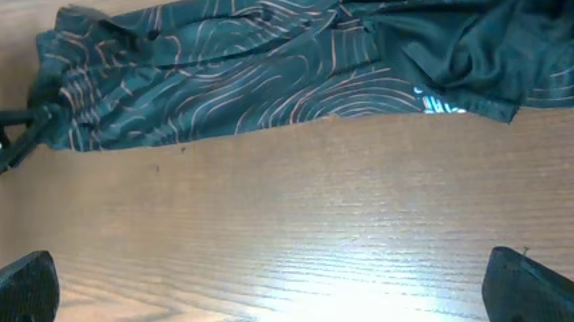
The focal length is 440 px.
**How far should the end effector advance along its axis to be level with the fabric located at [543, 23]?
[A] 0.441 m
[B] 0.907 m
[C] 1.865 m
[D] 0.214 m**
D

**Do I correct left or right to get aligned with the fabric located at [543, 23]?
[A] right
[B] left**
A

**What is the vertical displacement of the fabric located at [543, 23] from the gripper axis in the gripper's frame?**
Up: 0.015 m

